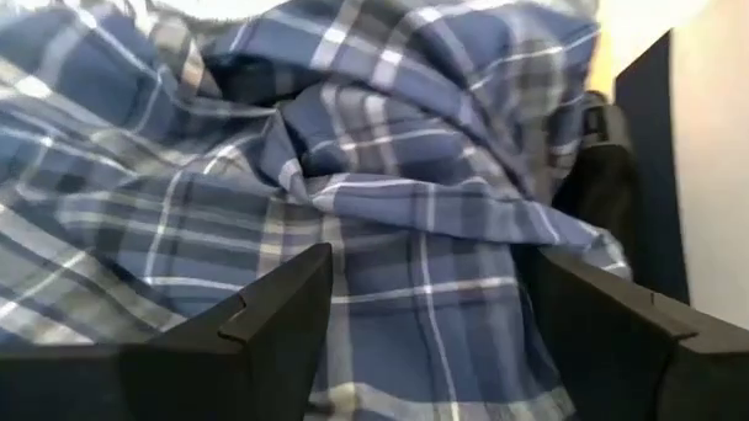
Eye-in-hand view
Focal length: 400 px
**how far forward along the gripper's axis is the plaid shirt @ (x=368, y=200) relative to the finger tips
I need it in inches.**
0.3

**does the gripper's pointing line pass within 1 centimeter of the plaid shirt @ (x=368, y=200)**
Nope.

